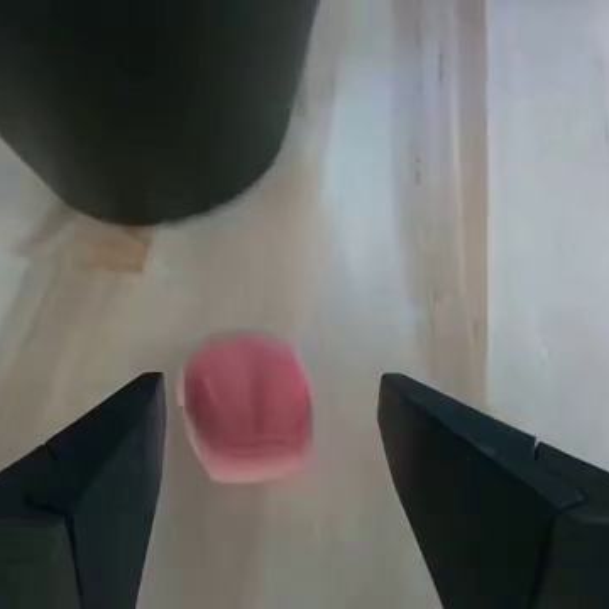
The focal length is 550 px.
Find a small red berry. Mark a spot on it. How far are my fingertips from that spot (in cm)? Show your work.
Where the fingertips would meet: pixel (289, 399), depth ≈ 10.9 cm
Small red berry: pixel (249, 406), depth ≈ 11.6 cm
Ahead = object depth − fingertip depth = 11.6 − 10.9 = 0.7 cm
Right of the fingertips ≈ -0.8 cm
Down from the fingertips ≈ 0.3 cm
Total distance = √(ahead² + right² + down²) = √(0.7² + (-0.8)² + 0.3²) = 1.1 cm
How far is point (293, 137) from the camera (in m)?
0.17
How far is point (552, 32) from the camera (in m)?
0.18
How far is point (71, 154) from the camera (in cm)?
13.2
